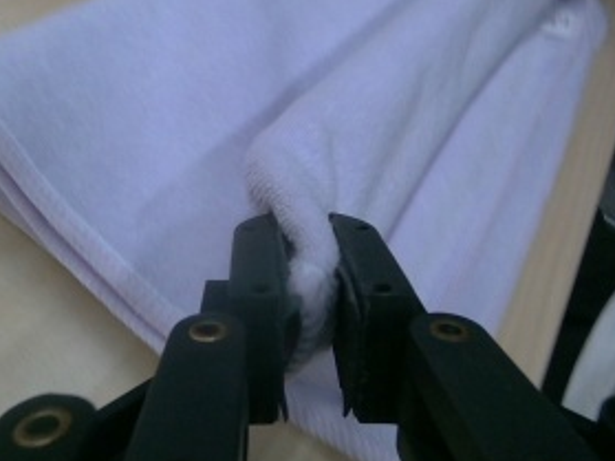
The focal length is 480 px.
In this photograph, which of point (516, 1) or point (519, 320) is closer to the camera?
point (519, 320)

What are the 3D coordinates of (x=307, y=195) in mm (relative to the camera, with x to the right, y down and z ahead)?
(0, -9, 116)

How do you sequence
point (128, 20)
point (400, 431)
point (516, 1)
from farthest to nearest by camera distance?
point (516, 1), point (128, 20), point (400, 431)

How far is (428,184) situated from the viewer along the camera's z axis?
192 mm

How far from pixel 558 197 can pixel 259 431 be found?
0.562ft

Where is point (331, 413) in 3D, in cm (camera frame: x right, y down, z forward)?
(0.6, 4.5, 11.9)

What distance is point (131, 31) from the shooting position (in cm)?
16.9

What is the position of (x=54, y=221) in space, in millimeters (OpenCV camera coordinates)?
(-61, -2, 109)

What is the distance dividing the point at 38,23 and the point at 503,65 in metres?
0.209

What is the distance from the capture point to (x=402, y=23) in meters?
0.198

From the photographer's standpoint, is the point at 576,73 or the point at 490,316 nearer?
the point at 490,316

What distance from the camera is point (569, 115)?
0.255 m

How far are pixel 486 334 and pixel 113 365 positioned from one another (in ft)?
0.322

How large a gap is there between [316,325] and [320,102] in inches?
3.40

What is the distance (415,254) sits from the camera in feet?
0.574

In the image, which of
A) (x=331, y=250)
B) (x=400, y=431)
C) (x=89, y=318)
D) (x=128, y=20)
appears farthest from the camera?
(x=128, y=20)

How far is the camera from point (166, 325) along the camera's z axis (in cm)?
11.2

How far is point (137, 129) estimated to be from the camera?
15.7 cm

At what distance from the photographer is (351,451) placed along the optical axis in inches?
4.77

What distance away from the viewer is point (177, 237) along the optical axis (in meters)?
0.143

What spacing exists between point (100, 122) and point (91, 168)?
21mm

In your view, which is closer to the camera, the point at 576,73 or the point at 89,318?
the point at 89,318

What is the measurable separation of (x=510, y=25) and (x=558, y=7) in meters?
0.071
